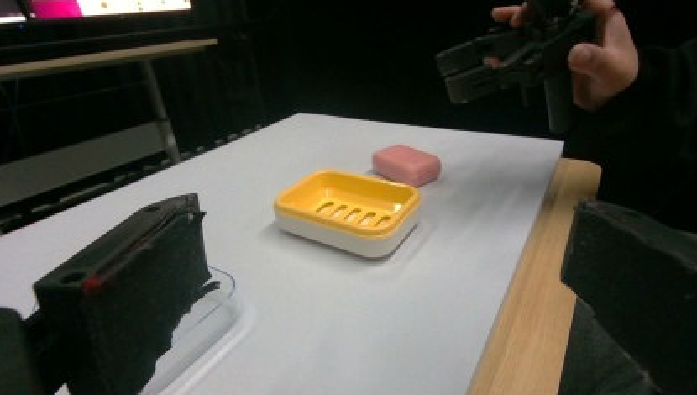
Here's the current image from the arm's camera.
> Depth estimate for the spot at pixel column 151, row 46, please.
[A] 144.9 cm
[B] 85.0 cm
A
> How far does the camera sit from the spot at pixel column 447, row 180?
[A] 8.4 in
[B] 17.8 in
B
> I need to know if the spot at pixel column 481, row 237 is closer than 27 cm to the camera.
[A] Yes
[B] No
B
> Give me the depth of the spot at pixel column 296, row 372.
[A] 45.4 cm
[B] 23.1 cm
B
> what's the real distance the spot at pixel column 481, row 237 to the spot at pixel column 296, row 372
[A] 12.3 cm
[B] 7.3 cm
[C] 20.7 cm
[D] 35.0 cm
C
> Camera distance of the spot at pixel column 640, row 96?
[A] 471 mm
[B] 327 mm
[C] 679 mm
B
